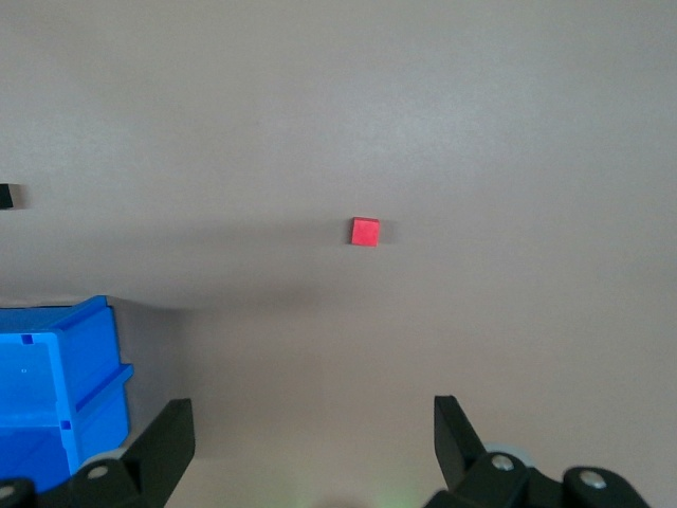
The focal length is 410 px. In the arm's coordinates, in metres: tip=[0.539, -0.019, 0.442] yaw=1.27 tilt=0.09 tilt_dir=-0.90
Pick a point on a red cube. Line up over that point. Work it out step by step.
Red cube: pixel (365, 228)
Going straight down, the gripper lands at: (345, 239)
Error right in the image: about 0.029 m
Error up in the image: about 0.018 m
Image right, in the arm's axes = (cos(yaw), sin(yaw)) = (cos(1.27), sin(1.27)) = (0.296, 0.955)
Image up, in the arm's axes = (-sin(yaw), cos(yaw)) = (-0.955, 0.296)
Move = error right * image right + error up * image up = 0.029 * (0.296, 0.955) + 0.018 * (-0.955, 0.296) = (-0.009, 0.033) m
New position = tip + move = (0.539, -0.019) + (-0.009, 0.033) = (0.530, 0.014) m
Length of the move = sqrt((-0.009)^2 + 0.033^2) = 0.034 m
Lined up before the move (within 0.02 m)? 0.034 >= 0.02, so no
